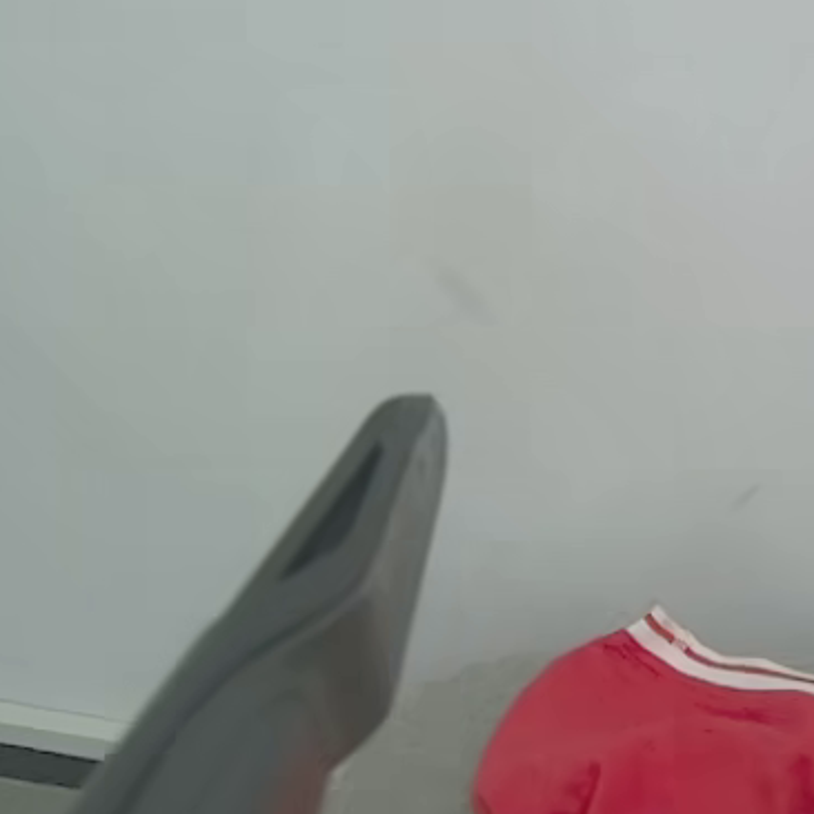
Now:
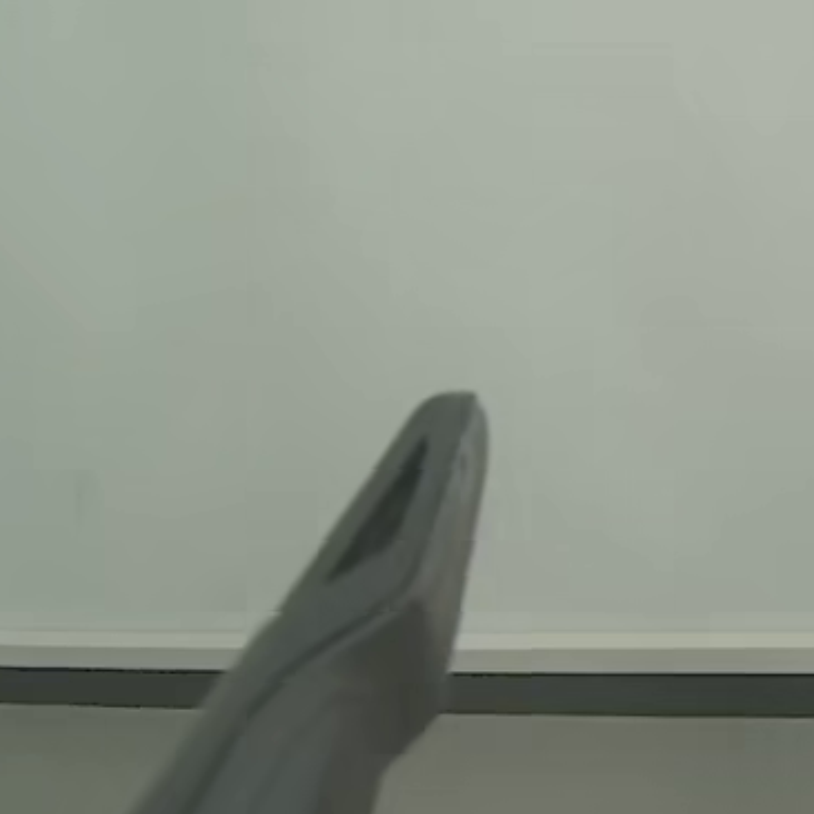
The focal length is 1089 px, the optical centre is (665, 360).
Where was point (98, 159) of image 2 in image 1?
out of view
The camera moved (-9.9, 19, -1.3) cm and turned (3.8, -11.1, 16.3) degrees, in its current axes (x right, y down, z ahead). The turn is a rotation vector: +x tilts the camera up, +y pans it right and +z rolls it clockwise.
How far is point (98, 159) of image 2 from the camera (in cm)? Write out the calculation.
In image 1: out of view, so can't triangulate
Depth ≈ 62.9 cm
